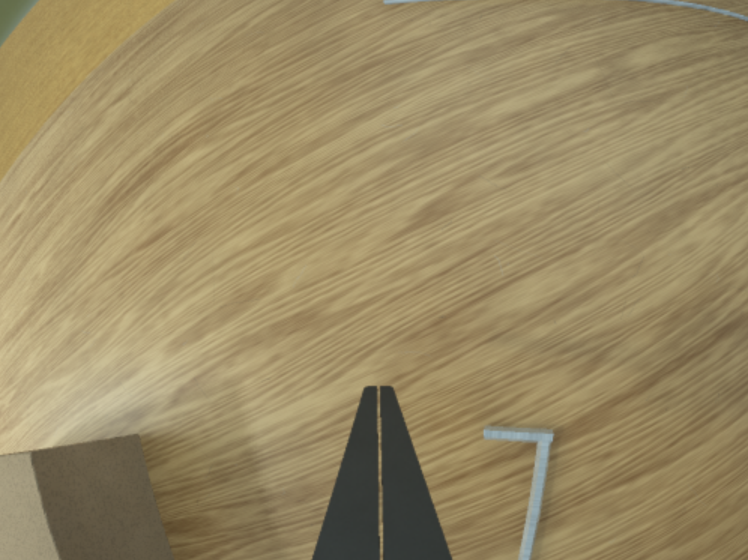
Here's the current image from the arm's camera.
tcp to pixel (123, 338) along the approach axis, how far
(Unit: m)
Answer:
0.08 meters.
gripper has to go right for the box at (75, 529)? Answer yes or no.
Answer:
No.
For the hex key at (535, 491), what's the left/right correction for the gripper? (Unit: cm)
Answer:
Right 7 centimeters.
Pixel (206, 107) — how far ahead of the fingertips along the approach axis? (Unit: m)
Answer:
0.16 meters.
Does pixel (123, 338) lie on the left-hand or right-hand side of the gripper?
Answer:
Left.
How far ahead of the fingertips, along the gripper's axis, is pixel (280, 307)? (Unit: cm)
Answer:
7 centimeters.
